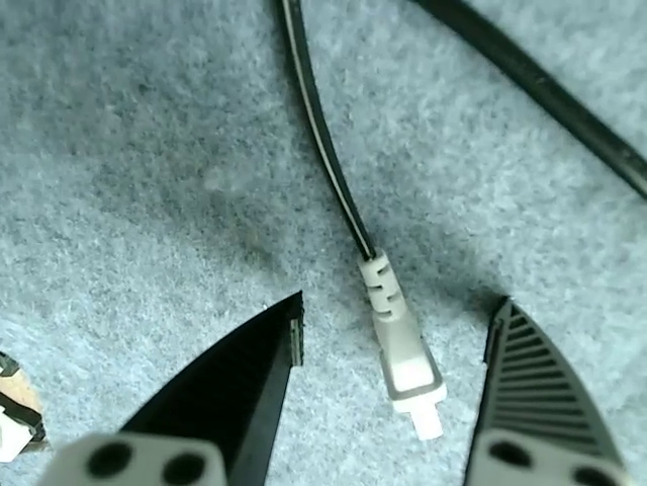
Q: How far does the camera sit from the spot at column 412, row 112 in cm? Tell me briefly.
A: Its depth is about 10 cm.
Q: Distance from the spot at column 532, row 412 to the spot at column 545, row 382 in cm? Tell me briefly.
A: roughly 1 cm
Q: Depth reading at the spot at column 532, row 412 in cm? Tell me briefly.
A: About 8 cm.
Q: Distance, the spot at column 408, row 361 to the spot at column 40, row 87 in cm? Tell me briefly.
A: My estimate is 12 cm.
Q: Which one is more distant from the lens: the spot at column 545, row 382 or the spot at column 408, row 361? Tell me briefly.
A: It's the spot at column 408, row 361.
